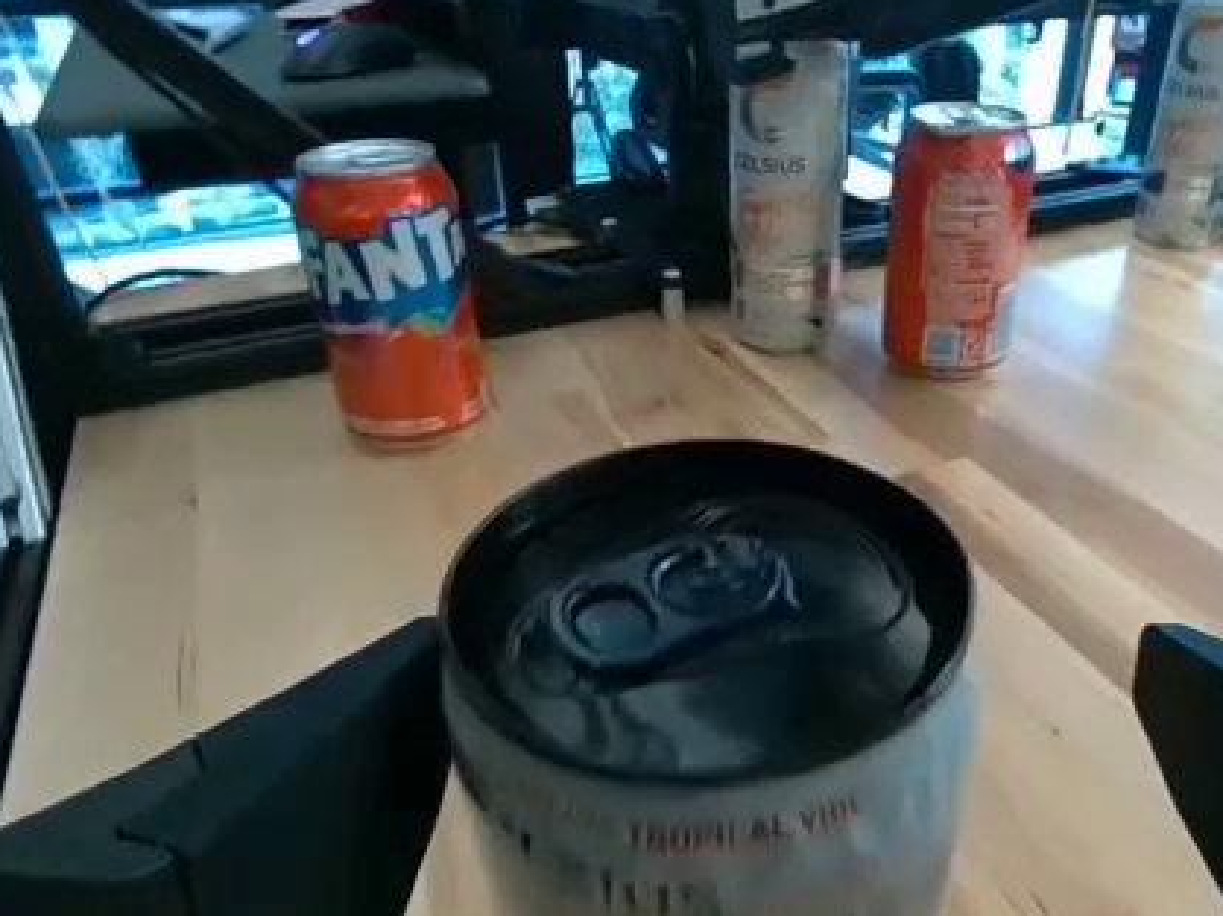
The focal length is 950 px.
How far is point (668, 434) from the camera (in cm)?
43.9
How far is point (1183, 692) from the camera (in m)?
0.098
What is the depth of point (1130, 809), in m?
0.262
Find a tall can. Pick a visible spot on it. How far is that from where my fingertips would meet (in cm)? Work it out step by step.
Where the fingertips would meet: pixel (828, 656), depth ≈ 10.9 cm
Tall can: pixel (791, 109), depth ≈ 43.9 cm
Forward = object depth - fingertip depth = 43.9 - 10.9 = 33.0 cm
Right of the fingertips ≈ 1.5 cm
Down from the fingertips ≈ -19.7 cm
Total distance = √(forward² + right² + down²) = √(33.0² + 1.5² + (-19.7)²) = 38.5 cm
